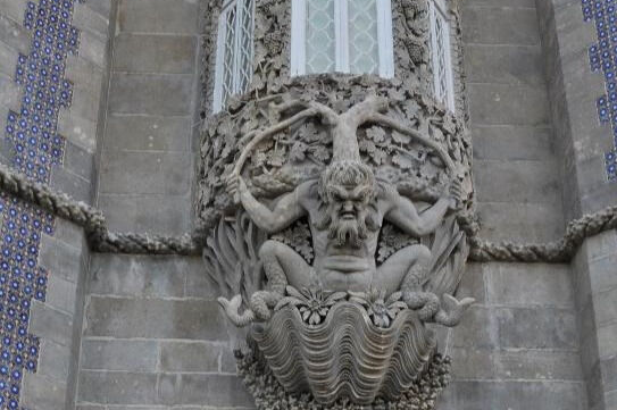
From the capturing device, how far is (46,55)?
11729 millimetres

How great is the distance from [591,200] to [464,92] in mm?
1907

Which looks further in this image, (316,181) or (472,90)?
(472,90)

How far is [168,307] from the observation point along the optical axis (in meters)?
11.1

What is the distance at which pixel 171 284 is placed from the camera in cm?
1122

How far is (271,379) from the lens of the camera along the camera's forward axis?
1040 cm

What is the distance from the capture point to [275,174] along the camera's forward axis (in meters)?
10.9

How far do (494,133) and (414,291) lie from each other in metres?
2.64

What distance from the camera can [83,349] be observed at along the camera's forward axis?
10.8 meters

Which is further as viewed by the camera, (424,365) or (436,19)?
(436,19)

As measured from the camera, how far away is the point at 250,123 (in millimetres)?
11315

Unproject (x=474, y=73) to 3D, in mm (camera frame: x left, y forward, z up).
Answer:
(-1711, 12844, 1360)

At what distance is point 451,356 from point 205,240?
2426mm

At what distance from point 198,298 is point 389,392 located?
6.51ft

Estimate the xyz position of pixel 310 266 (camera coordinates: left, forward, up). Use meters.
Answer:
(-0.02, 10.53, -0.52)

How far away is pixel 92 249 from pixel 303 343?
7.82 ft

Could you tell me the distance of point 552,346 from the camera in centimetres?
1103

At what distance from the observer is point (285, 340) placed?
33.2 ft

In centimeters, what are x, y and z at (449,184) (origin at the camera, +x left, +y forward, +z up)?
(-125, 1107, 18)

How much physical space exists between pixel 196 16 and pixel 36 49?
203cm

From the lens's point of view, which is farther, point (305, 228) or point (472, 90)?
point (472, 90)
